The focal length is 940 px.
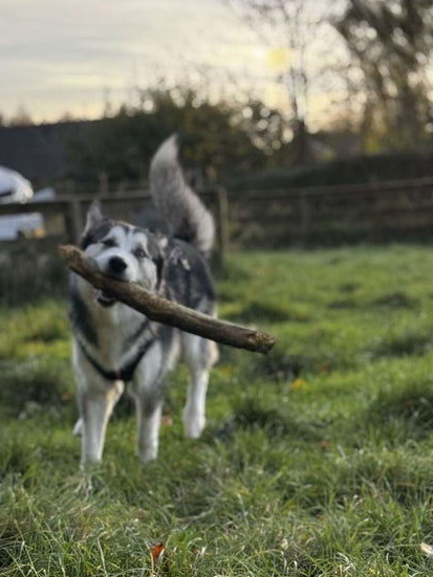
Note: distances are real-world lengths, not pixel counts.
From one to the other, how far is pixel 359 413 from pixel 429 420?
1.35ft

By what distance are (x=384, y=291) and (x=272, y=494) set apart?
6662mm

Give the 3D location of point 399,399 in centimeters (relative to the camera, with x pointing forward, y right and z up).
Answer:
(488, 96, -58)

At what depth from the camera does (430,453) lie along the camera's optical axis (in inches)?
157

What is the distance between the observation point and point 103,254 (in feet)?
14.5

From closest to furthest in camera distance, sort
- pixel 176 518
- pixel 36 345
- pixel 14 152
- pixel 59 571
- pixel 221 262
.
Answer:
pixel 59 571
pixel 176 518
pixel 36 345
pixel 221 262
pixel 14 152

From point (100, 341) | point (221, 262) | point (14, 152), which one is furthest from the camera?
point (14, 152)

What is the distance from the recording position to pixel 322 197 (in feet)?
65.1

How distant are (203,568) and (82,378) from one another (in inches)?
84.2

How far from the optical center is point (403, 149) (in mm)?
26443

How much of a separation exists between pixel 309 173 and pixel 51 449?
2026 cm

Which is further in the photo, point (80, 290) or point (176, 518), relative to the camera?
point (80, 290)

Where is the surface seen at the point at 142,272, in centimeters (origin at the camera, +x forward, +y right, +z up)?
(458, -36, 8)

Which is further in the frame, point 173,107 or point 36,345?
point 173,107

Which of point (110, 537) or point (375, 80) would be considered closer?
point (110, 537)

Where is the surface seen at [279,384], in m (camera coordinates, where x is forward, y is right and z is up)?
(6.20, 0.42, -0.64)

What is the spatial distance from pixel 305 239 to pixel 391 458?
15.8 metres

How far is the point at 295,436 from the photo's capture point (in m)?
4.80

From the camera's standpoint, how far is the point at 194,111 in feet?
104

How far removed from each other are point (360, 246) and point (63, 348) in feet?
37.4

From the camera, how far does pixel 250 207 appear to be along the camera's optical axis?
20.6m

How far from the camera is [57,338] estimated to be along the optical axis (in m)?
8.20

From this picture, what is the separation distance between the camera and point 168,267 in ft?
17.5
